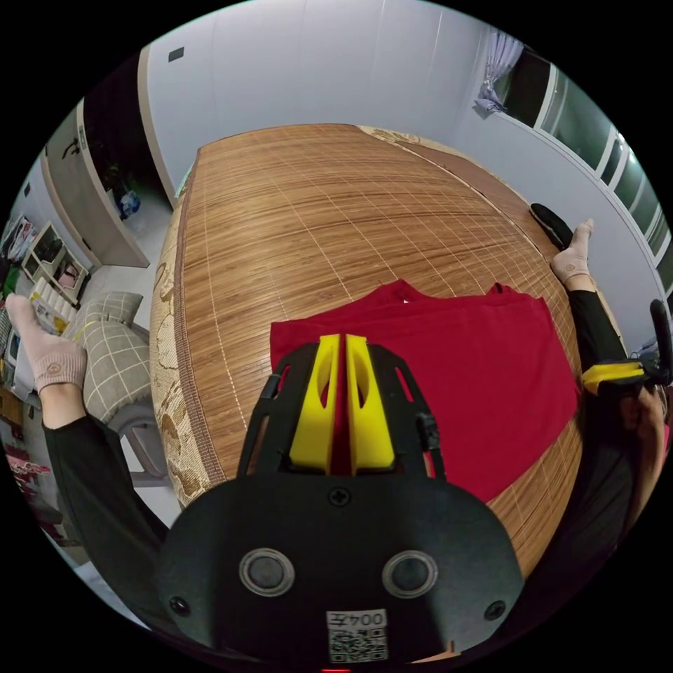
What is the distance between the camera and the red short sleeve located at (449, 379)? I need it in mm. 189
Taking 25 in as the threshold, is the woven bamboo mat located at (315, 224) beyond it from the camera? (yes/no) No
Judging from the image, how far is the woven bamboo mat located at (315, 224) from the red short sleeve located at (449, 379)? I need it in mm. 270
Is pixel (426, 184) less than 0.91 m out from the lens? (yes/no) Yes
